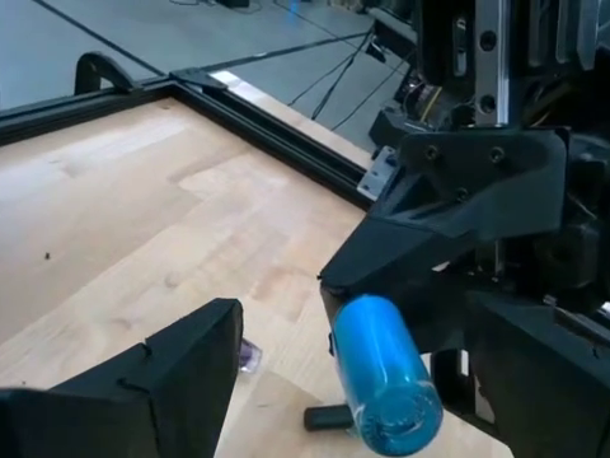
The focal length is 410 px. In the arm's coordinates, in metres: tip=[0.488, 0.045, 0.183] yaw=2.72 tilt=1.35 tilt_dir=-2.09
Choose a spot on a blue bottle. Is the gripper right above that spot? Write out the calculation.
Blue bottle: pixel (385, 374)
Spot straight below the gripper: (352, 304)
Error right in the image ≈ 0.000 m
Error up in the image ≈ -0.027 m
Image right, in the arm's axes = (cos(yaw), sin(yaw)) = (cos(2.72), sin(2.72)) = (-0.912, 0.409)
Image up, in the arm's axes = (-sin(yaw), cos(yaw)) = (-0.409, -0.912)
Move = error right · image right + error up · image up = 0.000 · (-0.912, 0.409) + (-0.027) · (-0.409, -0.912) = (0.011, 0.025) m
New position = tip + move = (0.488, 0.045) + (0.011, 0.025) = (0.499, 0.070) m
Length of the move = √(0.011² + 0.025²) = 0.027 m
Lined up (within 0.02 m)? 0.027 ≥ 0.02, so no
